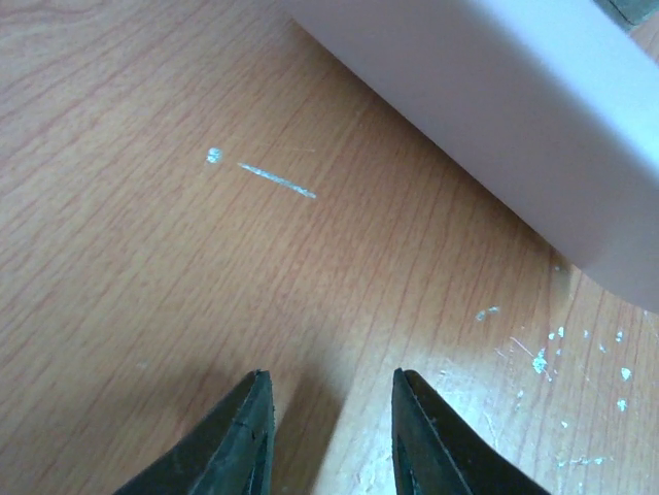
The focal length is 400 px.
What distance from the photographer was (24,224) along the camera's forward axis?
90mm

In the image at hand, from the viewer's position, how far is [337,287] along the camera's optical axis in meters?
0.12

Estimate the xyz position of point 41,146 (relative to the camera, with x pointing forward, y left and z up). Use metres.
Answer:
(0.096, 0.069, 0.024)

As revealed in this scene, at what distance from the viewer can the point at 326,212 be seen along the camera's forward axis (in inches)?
4.77

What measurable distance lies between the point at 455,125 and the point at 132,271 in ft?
0.31

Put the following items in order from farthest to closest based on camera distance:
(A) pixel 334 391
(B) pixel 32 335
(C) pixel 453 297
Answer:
1. (C) pixel 453 297
2. (A) pixel 334 391
3. (B) pixel 32 335

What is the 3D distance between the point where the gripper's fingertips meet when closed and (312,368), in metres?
0.01

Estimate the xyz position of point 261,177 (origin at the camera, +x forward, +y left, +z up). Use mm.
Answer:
(116, 19, 20)

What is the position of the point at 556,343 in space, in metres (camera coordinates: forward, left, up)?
(0.142, -0.082, -0.034)

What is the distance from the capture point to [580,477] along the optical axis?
0.13 m

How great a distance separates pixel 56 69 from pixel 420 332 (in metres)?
0.12

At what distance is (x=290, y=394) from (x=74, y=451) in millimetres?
47

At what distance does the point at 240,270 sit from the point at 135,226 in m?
0.03

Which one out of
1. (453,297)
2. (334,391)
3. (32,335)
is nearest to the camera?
(32,335)

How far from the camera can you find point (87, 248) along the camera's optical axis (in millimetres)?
94

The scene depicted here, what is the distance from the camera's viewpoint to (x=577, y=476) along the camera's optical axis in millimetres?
129

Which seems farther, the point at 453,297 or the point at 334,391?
the point at 453,297

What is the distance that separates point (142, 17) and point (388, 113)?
0.271 ft

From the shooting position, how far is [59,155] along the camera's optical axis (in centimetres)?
9.7

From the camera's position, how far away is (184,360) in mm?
95

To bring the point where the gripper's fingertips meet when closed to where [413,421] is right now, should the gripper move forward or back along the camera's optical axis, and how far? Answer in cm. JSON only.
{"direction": "back", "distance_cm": 1.8}

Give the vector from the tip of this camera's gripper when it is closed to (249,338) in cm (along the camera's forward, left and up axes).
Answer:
(0.7, 2.1, 1.2)

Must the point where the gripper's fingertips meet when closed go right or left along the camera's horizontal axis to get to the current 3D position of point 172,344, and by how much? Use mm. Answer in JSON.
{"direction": "left", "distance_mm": 38}

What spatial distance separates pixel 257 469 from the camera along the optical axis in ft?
0.28

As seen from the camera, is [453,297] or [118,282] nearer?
[118,282]

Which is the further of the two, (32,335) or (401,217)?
(401,217)

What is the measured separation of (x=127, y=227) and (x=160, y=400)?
0.04 metres
